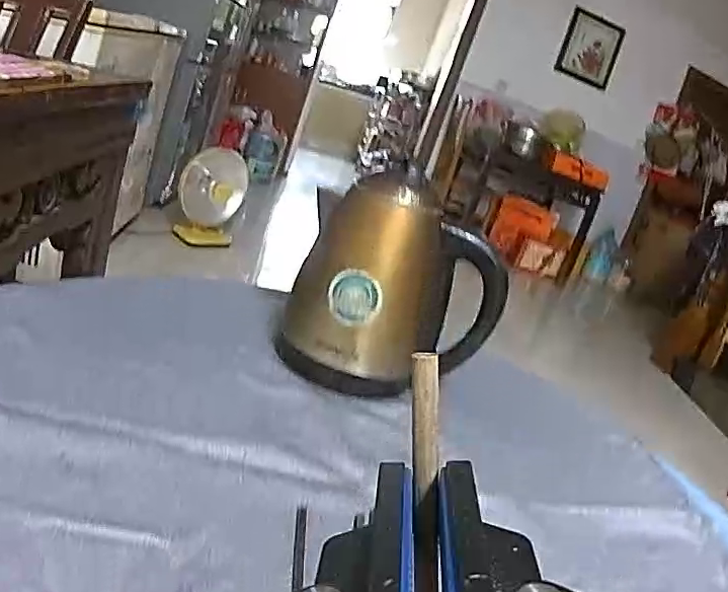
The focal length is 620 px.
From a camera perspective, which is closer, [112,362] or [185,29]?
[112,362]

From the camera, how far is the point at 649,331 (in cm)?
390.5

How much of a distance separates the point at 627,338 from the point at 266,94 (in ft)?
10.00

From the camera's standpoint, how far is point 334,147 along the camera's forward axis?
16.611 ft

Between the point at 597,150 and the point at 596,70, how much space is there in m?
0.66

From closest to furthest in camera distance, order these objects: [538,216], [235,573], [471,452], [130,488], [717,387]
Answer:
1. [235,573]
2. [130,488]
3. [471,452]
4. [717,387]
5. [538,216]

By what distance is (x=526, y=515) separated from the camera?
504 mm

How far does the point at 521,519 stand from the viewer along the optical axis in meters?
0.50

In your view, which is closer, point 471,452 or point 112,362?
point 112,362

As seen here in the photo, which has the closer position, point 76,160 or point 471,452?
point 471,452

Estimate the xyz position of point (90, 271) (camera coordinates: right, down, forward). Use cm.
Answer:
(-46.1, -4.4, 97.6)

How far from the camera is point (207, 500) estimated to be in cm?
41.1

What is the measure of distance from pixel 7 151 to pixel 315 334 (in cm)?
38.1

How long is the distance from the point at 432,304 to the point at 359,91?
4.57m

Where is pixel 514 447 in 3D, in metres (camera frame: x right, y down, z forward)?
(0.155, 0.156, 0.616)

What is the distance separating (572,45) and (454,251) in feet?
14.92

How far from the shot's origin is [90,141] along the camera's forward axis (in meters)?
0.80

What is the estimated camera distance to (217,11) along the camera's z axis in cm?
273.9

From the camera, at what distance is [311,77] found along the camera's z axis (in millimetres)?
4523

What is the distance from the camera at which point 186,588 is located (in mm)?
330

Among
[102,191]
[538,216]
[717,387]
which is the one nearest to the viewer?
[102,191]

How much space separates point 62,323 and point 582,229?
13.529 ft

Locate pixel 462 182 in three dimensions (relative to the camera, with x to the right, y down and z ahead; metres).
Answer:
(0.722, -0.842, 4.538)
